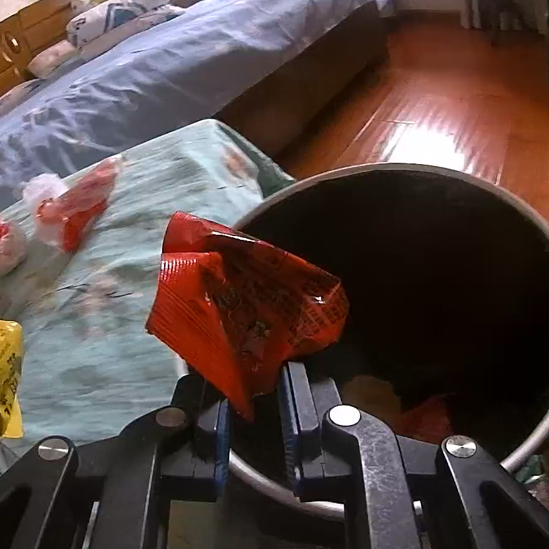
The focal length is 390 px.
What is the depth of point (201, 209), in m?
0.321
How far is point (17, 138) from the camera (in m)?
0.657
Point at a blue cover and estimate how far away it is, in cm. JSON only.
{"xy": [178, 72], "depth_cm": 80.6}
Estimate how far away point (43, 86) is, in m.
1.838
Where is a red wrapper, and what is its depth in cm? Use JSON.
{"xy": [237, 303], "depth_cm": 10.6}
